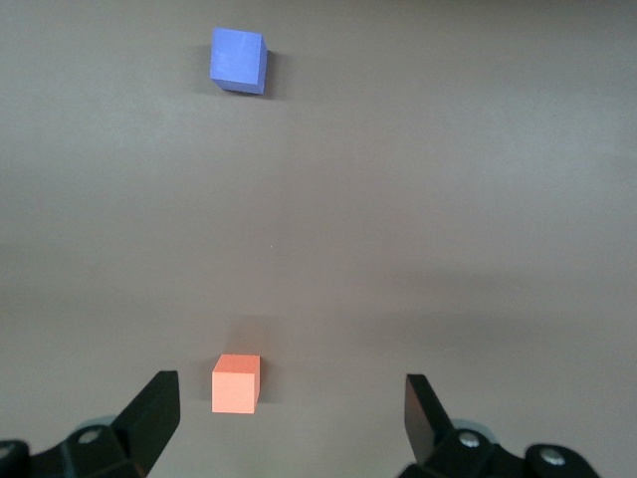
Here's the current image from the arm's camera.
(1) I want to know how far the orange block is from the camera.
[1] 33 cm
[2] 55 cm
[3] 19 cm
Solution: [2] 55 cm
(2) Any idea how wide the orange block is?
[1] 15 cm
[2] 3 cm
[3] 7 cm
Solution: [3] 7 cm
